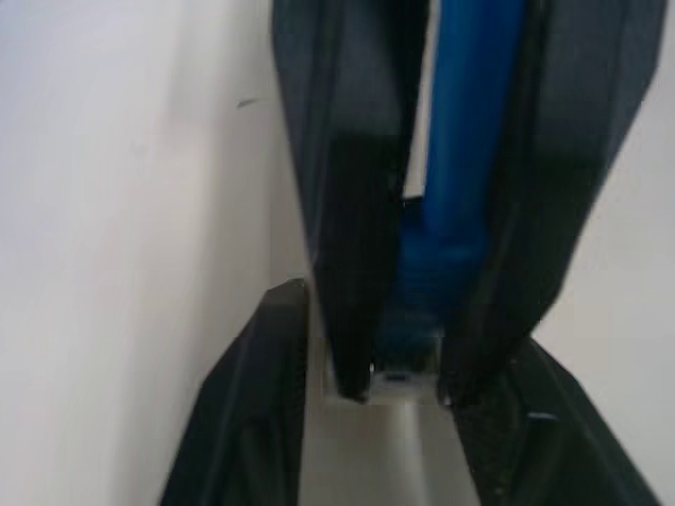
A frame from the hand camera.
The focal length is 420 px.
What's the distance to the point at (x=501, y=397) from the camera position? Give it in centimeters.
6.9 cm.
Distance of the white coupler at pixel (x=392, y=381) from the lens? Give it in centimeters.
7.3 cm.
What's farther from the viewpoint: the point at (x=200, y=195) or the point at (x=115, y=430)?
The point at (x=200, y=195).
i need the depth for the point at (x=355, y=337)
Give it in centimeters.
6.4 cm.
